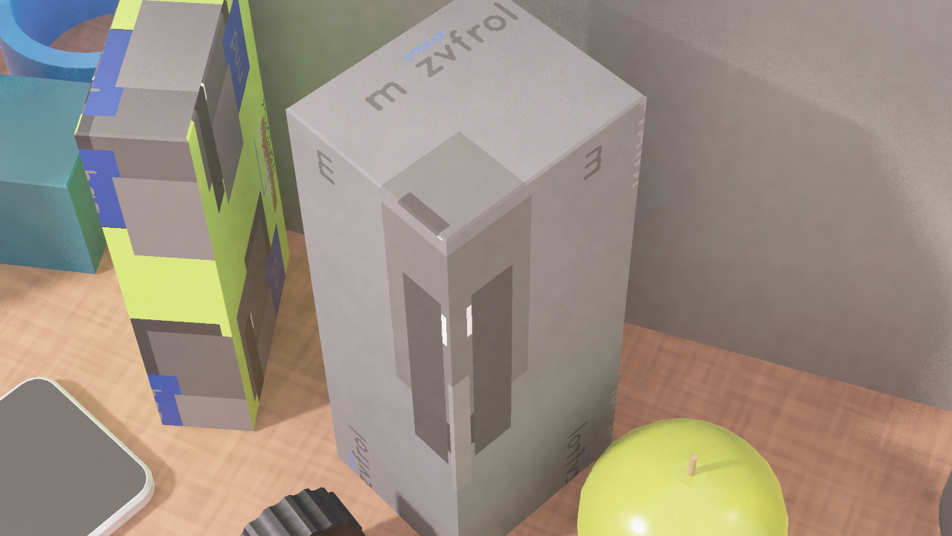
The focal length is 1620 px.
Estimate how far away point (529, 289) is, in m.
0.484
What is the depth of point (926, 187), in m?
0.536
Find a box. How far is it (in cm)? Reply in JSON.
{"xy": [470, 261], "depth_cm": 44.8}
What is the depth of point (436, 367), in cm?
48.7
